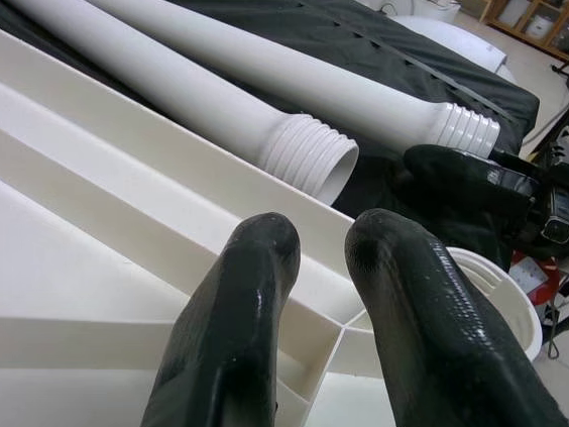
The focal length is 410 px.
Guess how far the point at (411, 258) is from the lens. Measure in centimetres. Roughly is fine. Number only.
7

How far away does the point at (290, 223) sit from the point where this was shot in centimetres? Roughly is fine. Number only.
10

Range to the point at (397, 244) in centimetres? Roughly is fine. Number only.
8

